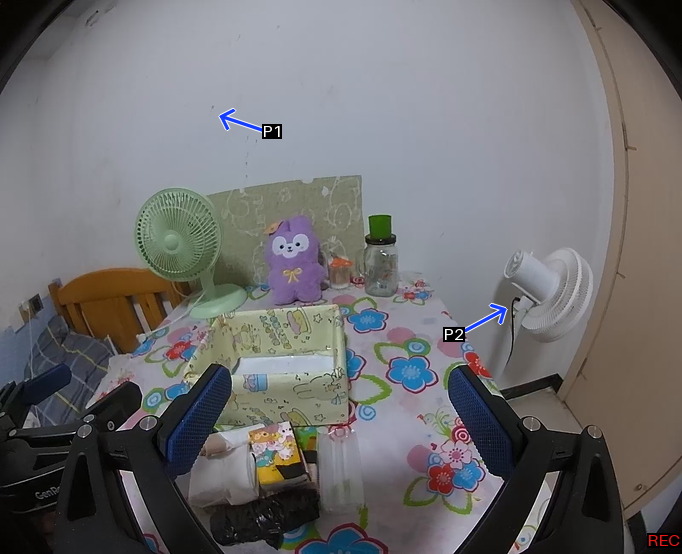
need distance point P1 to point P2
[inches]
That's roughly 42.2 inches.

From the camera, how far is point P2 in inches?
Around 31.1 inches.

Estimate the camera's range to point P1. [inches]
It's roughly 21.1 inches from the lens.

